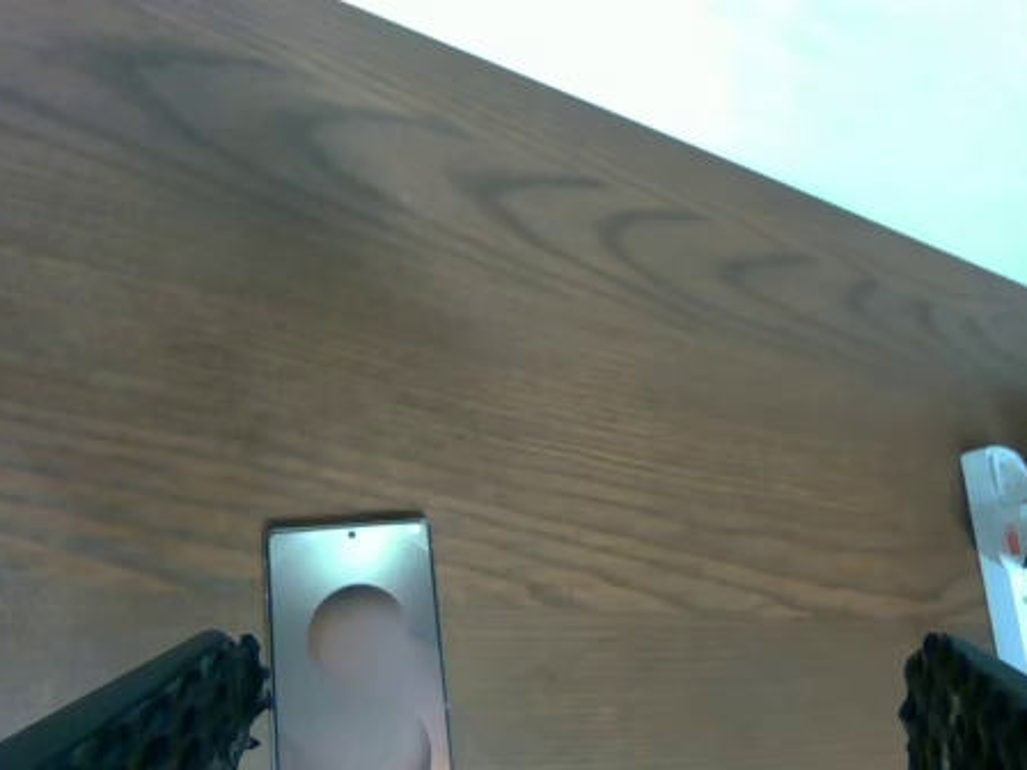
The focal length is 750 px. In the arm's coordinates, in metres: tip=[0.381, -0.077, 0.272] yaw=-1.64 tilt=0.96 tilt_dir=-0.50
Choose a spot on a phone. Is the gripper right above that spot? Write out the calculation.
Phone: pixel (363, 755)
Where the gripper would land: (245, 699)
Offset right in the image ≈ 0.052 m
Offset up in the image ≈ -0.022 m
Image right, in the arm's axes = (cos(yaw), sin(yaw)) = (cos(-1.64), sin(-1.64)) = (-0.069, -0.998)
Image up, in the arm's axes = (-sin(yaw), cos(yaw)) = (0.998, -0.069)
Move = offset right × image right + offset up × image up = 0.052 × (-0.069, -0.998) + (-0.022) × (0.998, -0.069) = (-0.026, -0.050) m
Target = tip + move = (0.381, -0.077) + (-0.026, -0.050) = (0.355, -0.127) m
Distance to move = √((-0.026)² + (-0.050)²) = 0.056 m
Lined up (within 0.02 m)? 0.056 ≥ 0.02, so no
